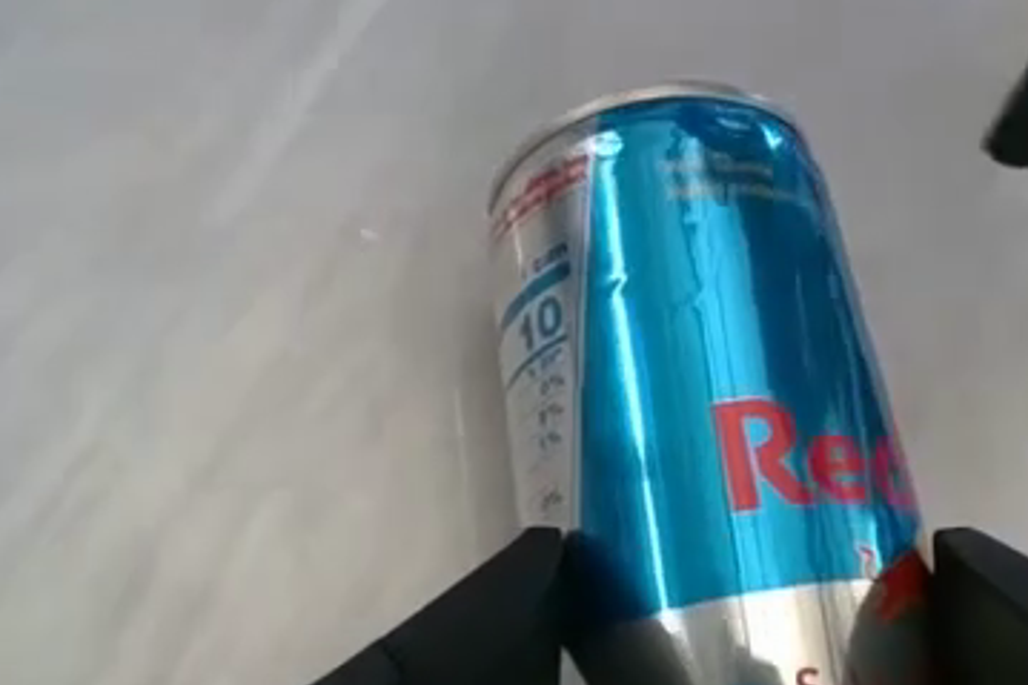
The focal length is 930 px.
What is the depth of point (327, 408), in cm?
14.8
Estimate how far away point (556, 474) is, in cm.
11.7
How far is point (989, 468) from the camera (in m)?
0.190
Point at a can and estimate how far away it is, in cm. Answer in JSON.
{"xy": [705, 442], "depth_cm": 10.8}
